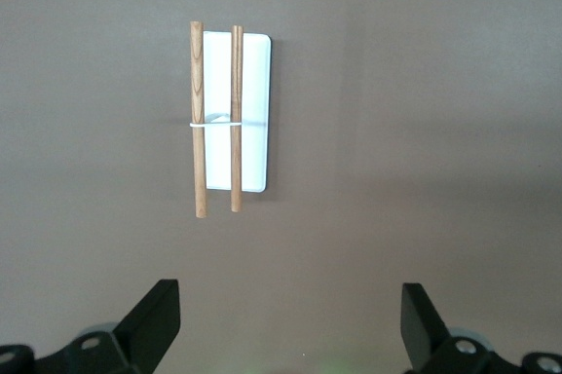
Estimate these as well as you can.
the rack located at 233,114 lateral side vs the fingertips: left
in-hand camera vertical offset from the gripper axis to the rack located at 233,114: up: 9 centimetres
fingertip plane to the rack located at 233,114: 33 centimetres
